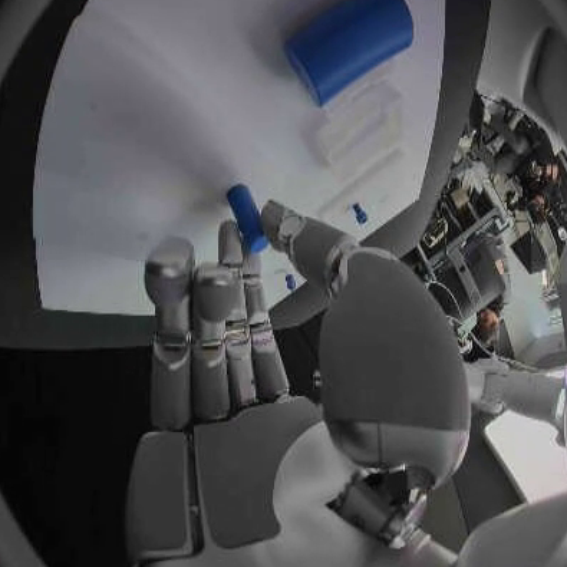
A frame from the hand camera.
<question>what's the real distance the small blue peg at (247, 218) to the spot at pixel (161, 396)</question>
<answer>Around 0.092 m, point to point.</answer>
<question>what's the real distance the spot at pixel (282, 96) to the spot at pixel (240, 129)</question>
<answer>Around 0.030 m, point to point.</answer>
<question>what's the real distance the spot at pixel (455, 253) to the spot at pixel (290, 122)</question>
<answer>Around 1.386 m, point to point.</answer>
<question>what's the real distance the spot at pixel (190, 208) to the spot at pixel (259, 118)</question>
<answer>Around 0.069 m, point to point.</answer>
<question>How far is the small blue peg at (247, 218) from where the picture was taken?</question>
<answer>About 0.119 m from the camera.</answer>
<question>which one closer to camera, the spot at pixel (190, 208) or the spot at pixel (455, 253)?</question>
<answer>Going with the spot at pixel (190, 208).</answer>
